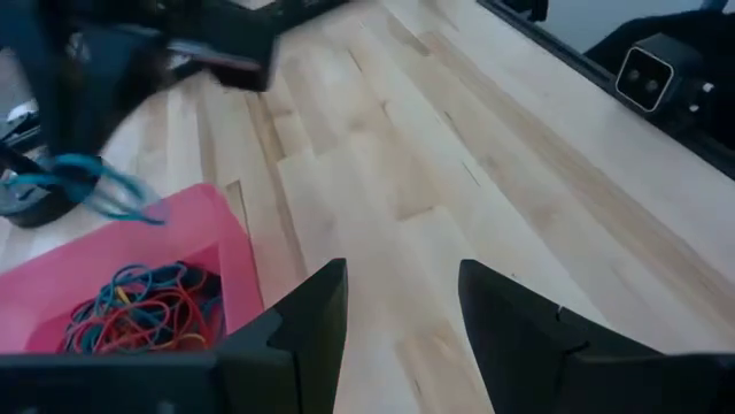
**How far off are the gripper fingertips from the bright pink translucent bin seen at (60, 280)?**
375 mm

